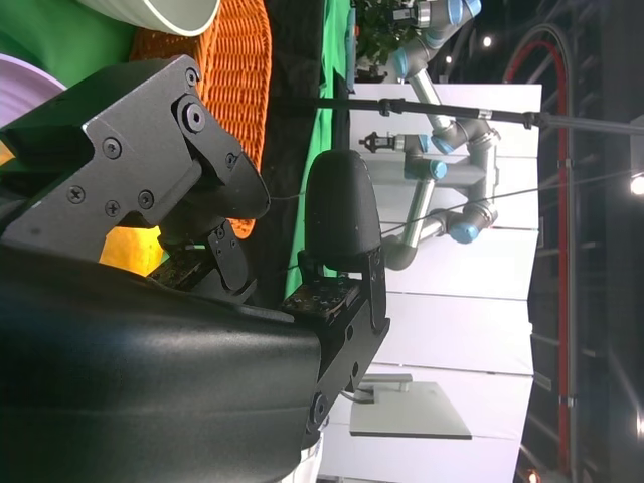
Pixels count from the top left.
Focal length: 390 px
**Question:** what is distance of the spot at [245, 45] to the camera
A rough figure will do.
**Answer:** Roughly 0.46 metres

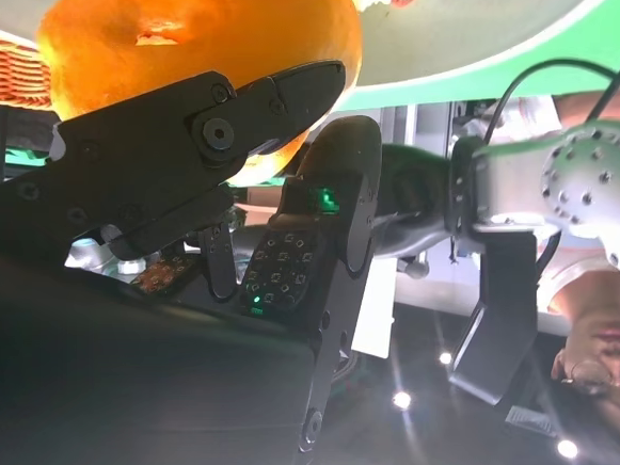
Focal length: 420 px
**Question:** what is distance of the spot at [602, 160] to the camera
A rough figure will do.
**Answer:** Roughly 0.18 metres

